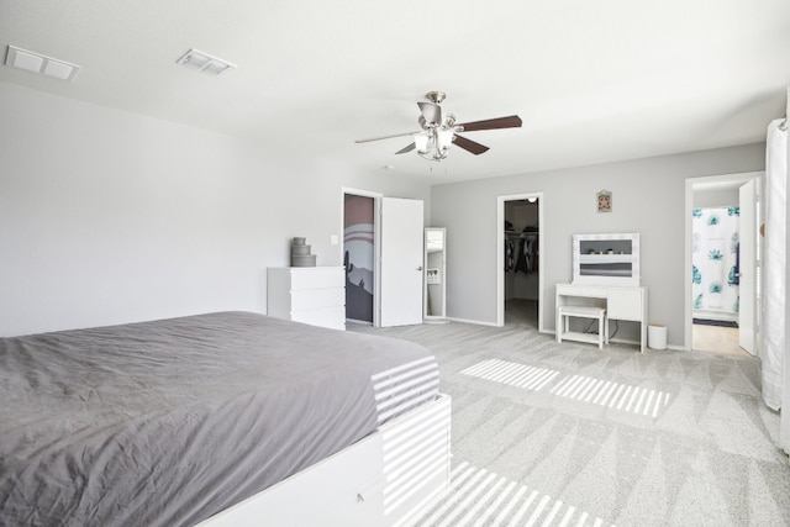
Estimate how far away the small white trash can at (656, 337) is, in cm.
492.2
